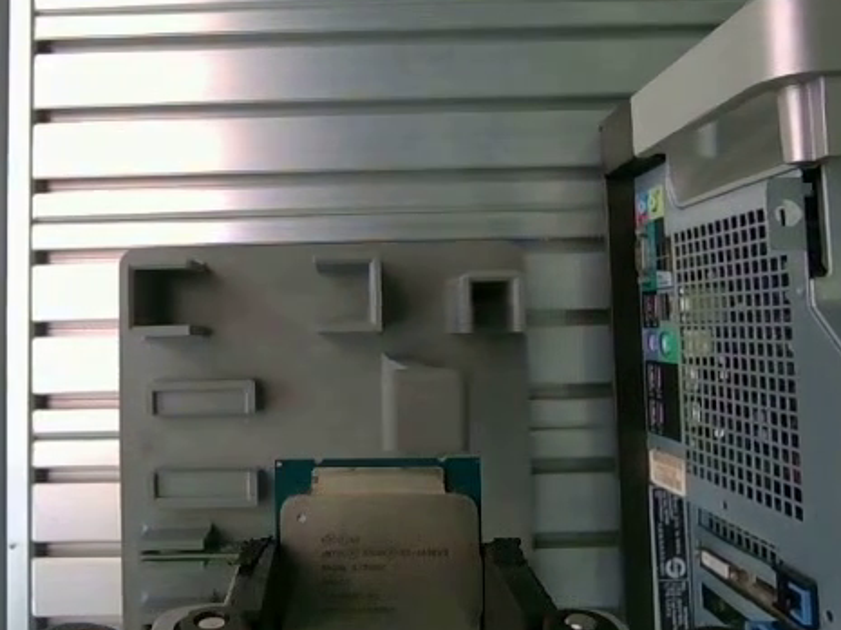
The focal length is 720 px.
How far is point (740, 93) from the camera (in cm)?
24.7
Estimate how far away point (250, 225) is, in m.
0.396
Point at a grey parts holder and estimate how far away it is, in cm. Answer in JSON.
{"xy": [306, 350], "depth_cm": 38.4}
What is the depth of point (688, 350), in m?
0.321
